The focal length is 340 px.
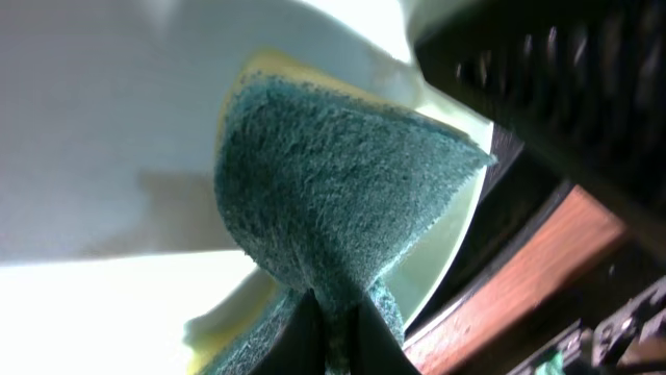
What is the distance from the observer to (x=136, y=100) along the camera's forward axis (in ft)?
0.245

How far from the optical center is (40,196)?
0.250 feet

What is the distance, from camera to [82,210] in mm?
81

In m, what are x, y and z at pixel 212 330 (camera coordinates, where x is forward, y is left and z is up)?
(0.117, 0.043, -0.049)

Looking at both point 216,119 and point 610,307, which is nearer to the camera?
point 216,119

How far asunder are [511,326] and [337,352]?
7.24 inches

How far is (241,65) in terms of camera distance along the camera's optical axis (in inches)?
3.17

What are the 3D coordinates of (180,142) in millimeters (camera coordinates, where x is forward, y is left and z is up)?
(83, 38, 11)

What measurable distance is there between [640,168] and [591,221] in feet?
0.538

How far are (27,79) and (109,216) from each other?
0.034 metres

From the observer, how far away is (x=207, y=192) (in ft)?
0.304

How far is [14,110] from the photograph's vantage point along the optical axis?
0.067 meters

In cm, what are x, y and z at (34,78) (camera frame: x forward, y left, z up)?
(6.6, 5.9, 2.2)

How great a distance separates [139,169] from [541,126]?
9.2cm

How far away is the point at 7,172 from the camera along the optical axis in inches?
2.81

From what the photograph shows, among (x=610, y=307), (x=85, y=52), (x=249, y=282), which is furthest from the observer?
(x=610, y=307)

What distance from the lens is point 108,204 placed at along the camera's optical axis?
0.273 ft

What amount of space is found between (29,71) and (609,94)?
113mm

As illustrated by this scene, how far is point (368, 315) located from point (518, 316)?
0.608ft

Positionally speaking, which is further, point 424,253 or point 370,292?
point 424,253

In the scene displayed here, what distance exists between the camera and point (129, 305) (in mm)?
101

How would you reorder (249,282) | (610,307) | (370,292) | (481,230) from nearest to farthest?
(370,292) → (249,282) → (481,230) → (610,307)

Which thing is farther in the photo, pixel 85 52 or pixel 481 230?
pixel 481 230
